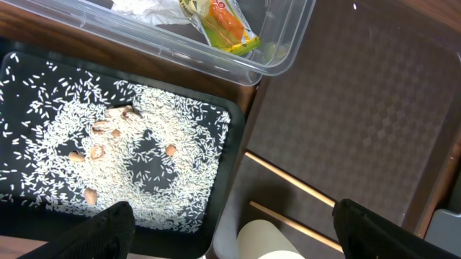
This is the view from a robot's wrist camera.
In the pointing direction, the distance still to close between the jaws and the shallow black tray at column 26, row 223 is 11.1 cm.
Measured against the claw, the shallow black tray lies left.
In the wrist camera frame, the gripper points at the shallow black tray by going down.
